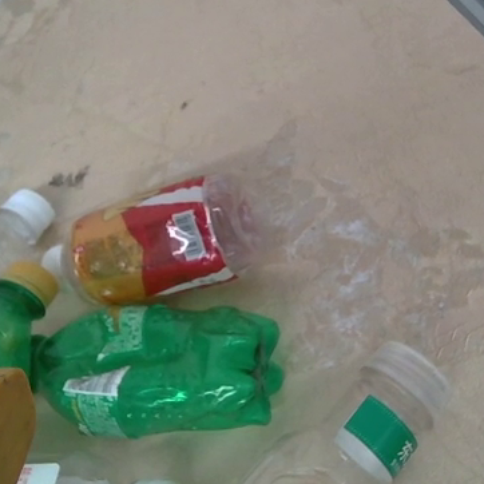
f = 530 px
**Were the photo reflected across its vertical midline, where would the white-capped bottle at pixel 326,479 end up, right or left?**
left

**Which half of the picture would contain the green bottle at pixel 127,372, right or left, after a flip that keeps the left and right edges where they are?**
left

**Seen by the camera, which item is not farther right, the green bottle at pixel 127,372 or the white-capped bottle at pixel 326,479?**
the green bottle

